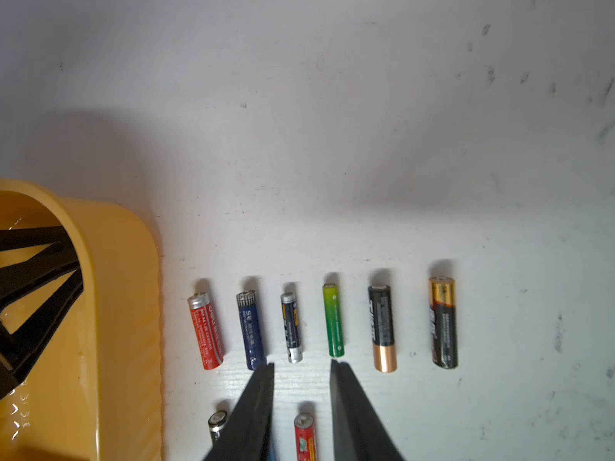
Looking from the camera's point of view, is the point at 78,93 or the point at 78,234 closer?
the point at 78,234

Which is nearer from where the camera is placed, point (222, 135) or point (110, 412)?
point (110, 412)

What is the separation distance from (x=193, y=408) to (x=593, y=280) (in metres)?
0.269

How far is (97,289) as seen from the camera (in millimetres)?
123

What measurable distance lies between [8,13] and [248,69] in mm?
198

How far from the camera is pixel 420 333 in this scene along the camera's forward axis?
0.550ft

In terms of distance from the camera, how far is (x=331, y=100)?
0.543 feet

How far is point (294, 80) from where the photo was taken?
16.7cm

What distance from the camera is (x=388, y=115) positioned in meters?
0.162

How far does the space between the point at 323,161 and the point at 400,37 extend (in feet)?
0.272

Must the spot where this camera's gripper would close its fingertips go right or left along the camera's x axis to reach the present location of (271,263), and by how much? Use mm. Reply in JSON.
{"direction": "left", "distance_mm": 21}

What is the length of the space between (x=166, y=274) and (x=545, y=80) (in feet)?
0.870

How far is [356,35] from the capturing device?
16.2 centimetres

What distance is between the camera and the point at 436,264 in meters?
0.164

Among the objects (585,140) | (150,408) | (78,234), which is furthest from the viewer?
(150,408)

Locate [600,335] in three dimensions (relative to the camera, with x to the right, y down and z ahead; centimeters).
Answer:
(17.0, 5.7, 15.7)

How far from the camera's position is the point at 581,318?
157 millimetres

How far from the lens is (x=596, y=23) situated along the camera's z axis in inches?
5.83

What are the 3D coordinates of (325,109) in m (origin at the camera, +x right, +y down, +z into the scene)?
(0.012, -0.072, 0.166)

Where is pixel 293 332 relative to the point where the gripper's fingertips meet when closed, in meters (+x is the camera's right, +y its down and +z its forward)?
(-0.006, 0.012, 0.073)

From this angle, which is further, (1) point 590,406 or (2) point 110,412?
(1) point 590,406

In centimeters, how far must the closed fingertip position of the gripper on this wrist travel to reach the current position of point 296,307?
8.0

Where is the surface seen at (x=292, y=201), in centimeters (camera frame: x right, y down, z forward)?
(-1.0, -1.8, 17.1)

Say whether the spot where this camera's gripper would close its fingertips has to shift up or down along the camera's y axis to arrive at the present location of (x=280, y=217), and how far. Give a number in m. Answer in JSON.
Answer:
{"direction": "up", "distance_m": 0.058}

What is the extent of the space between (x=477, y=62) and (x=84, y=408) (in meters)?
0.356

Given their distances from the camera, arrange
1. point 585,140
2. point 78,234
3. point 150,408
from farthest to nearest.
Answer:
point 150,408
point 585,140
point 78,234
